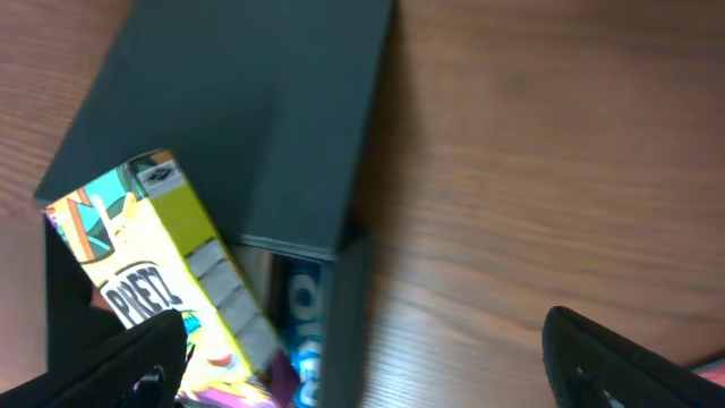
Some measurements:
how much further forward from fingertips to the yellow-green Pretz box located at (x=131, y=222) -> Roughly 0.077 m
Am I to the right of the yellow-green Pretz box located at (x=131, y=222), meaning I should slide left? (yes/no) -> Yes
